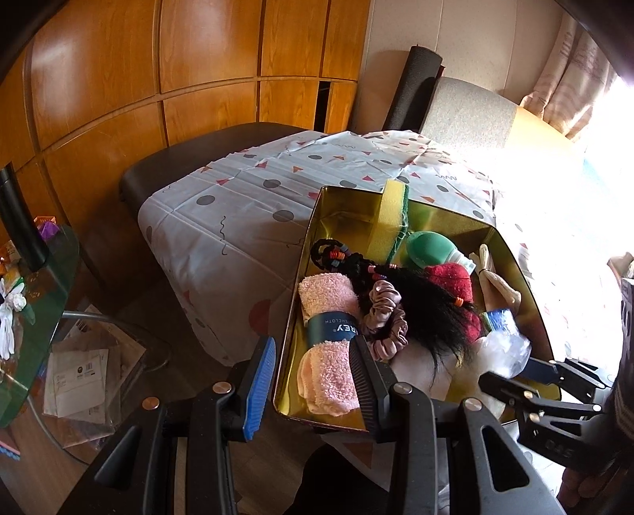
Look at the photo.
Question: camera to the surface at column 343, row 132 distance pls
I need it in mm. Digits only.
Answer: 657

Question: Which is farther out, the surface at column 342, row 124 or the surface at column 459, row 190?
Answer: surface at column 342, row 124

Question: So how far away from us is the surface at column 444, row 234 in this picture? I need it in mm. Digits only.
Answer: 319

Question: Give me the depth of the surface at column 239, row 195. I need it in mm. Digits only.
Answer: 371

Question: Camera distance of the surface at column 348, row 193? I need it in mm. Digits only.
Answer: 313

Question: Depth estimate for the surface at column 165, row 258, please. I need it in mm. Digits only.
Answer: 302

